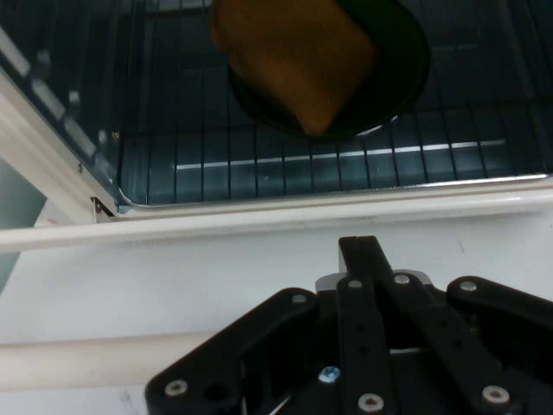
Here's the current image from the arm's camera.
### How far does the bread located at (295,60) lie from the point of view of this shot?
16.1 in

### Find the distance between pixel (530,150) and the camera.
17.1 in

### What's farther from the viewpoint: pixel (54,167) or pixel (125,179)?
Pixel (125,179)

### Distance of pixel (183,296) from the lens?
17.6 in

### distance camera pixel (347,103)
16.6 in

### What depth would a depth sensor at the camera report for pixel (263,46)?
15.9 in

